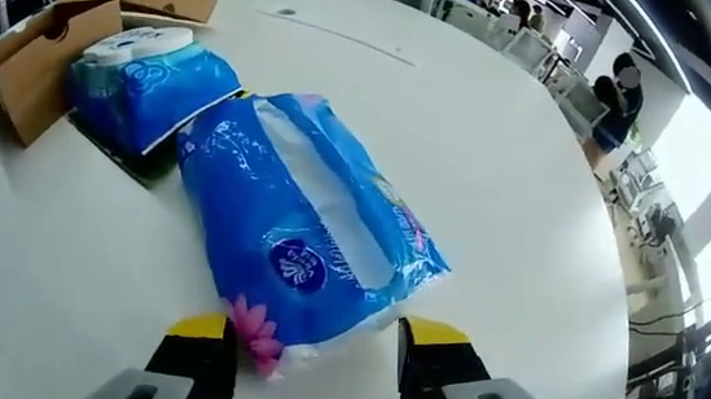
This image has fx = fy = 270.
The span of the blue tissue pack from edge to edge is 80 millimeters.
The z-distance from the camera to the blue tissue pack is 91 millimeters.
